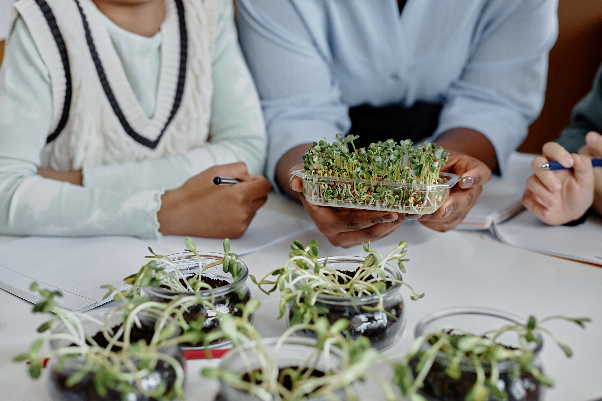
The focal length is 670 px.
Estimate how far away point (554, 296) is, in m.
0.56
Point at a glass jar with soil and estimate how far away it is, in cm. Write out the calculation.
Position in the image: (355, 311)
Edge pixels: (297, 285), (404, 324)
Size in pixels = √((404 - 297)² + (324 - 285)²) = 114 px
Physical size ≈ 7.8 cm
Distance = focal length · physical size / size in pixels = 670 · 7.8 / 114 = 45.8 cm
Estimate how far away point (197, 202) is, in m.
0.71
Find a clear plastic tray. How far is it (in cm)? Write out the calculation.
Position in the image: (379, 189)
Edge pixels: (303, 189), (448, 196)
Size in pixels = √((448 - 303)² + (196 - 189)²) = 145 px
Physical size ≈ 12.4 cm
Distance = focal length · physical size / size in pixels = 670 · 12.4 / 145 = 57.3 cm
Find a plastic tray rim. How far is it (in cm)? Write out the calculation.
Position in the image: (387, 183)
Edge pixels: (291, 173), (457, 183)
Size in pixels = √((457 - 291)² + (183 - 173)²) = 166 px
Physical size ≈ 14.3 cm
Distance = focal length · physical size / size in pixels = 670 · 14.3 / 166 = 57.7 cm
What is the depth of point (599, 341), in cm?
49.5
